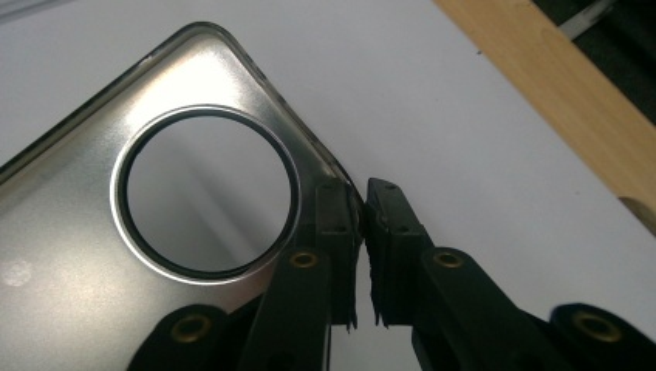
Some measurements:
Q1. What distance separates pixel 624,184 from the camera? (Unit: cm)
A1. 22.2 cm

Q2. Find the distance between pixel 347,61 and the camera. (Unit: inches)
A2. 7.2 in

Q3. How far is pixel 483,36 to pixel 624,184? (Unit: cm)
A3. 13.7 cm

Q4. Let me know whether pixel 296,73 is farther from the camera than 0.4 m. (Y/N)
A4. N

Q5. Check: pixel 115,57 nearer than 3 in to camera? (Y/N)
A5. N

